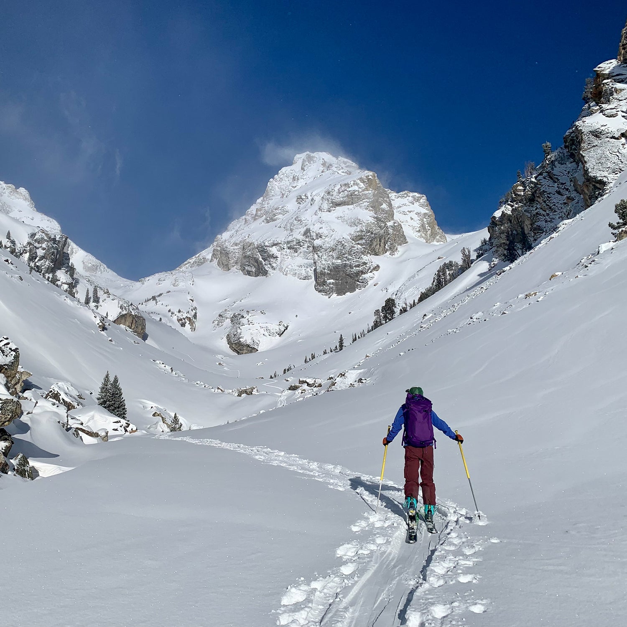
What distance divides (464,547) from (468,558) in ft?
1.31

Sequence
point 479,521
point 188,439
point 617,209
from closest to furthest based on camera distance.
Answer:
point 479,521 < point 188,439 < point 617,209

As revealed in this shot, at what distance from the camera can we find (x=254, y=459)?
11.9 meters

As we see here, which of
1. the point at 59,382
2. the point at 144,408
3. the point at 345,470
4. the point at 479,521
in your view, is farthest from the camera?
the point at 144,408

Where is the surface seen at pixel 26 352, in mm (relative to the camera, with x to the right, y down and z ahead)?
(-28389, 3825, 38594)

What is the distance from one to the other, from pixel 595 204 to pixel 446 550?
146ft

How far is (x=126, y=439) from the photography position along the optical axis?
17.8 m

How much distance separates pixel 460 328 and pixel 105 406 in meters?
30.4

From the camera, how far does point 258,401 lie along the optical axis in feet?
149

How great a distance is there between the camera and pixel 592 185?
43.6m

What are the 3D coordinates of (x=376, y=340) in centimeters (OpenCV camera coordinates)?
(865, 371, 5366)

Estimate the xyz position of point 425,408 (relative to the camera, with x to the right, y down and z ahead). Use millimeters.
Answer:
(1898, 1607, 6621)

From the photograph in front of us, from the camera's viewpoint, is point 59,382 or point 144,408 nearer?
point 59,382

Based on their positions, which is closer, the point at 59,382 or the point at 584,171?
the point at 59,382

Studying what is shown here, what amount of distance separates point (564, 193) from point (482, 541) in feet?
193

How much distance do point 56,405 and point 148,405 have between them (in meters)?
28.6

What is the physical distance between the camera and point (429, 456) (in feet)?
20.9

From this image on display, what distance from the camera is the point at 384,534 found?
542cm

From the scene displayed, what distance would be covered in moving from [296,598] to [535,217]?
63221mm

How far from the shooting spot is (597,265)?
19.6 meters

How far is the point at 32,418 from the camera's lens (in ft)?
44.1

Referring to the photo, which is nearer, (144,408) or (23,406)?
(23,406)

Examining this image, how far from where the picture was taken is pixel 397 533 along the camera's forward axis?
5.47 metres
